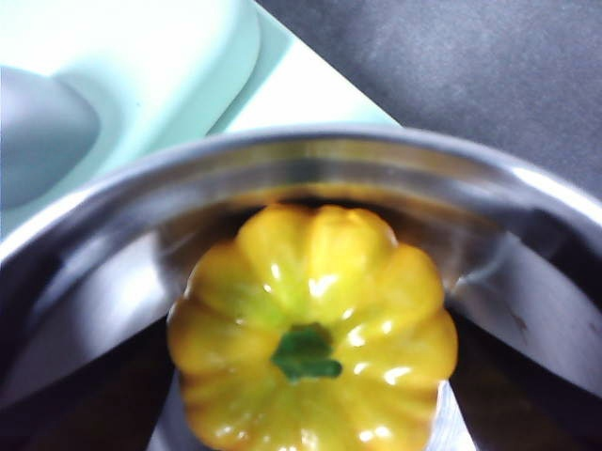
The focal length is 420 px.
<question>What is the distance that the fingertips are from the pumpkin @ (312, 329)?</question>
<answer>1.3 cm</answer>
